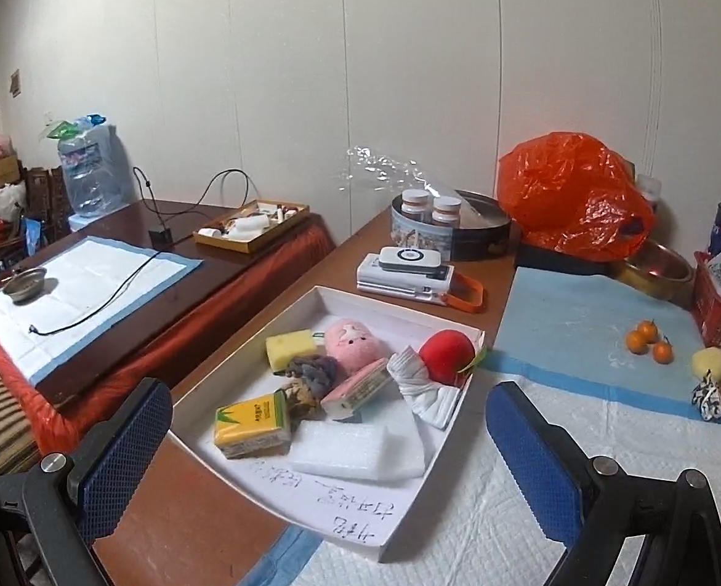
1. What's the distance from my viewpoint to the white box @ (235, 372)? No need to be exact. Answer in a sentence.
I'd say 43 centimetres.
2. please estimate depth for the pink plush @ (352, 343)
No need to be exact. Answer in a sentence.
It's roughly 44 centimetres from the lens.
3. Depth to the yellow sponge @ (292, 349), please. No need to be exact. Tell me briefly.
Roughly 45 centimetres.
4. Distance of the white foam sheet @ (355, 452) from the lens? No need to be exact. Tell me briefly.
Somewhere near 32 centimetres.
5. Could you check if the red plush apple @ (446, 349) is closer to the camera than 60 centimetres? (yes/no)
Yes.
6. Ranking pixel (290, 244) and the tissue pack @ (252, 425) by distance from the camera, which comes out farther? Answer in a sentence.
Pixel (290, 244) is the farther one.
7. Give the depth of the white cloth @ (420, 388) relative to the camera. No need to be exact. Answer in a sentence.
The depth is 38 centimetres.
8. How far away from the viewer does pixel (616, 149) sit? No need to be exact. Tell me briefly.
Somewhere near 67 centimetres.
